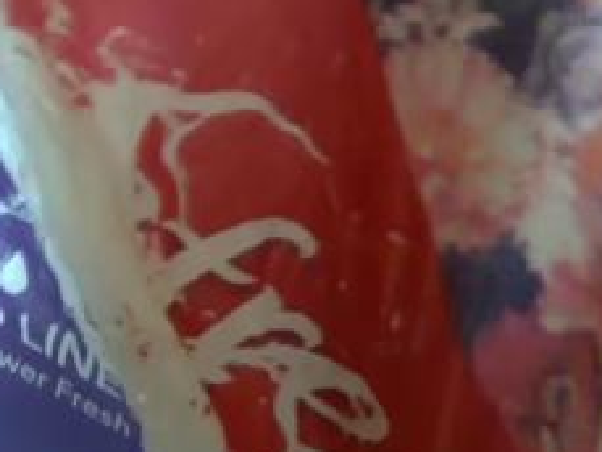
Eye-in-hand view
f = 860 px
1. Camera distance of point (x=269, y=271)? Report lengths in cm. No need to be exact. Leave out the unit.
8
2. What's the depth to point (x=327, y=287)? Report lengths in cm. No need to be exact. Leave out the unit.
8
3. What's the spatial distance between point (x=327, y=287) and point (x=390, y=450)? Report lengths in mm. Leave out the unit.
17
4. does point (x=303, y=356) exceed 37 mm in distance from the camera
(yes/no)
yes
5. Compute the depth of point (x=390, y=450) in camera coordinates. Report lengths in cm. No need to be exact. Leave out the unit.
8
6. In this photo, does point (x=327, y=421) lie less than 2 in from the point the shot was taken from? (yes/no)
no
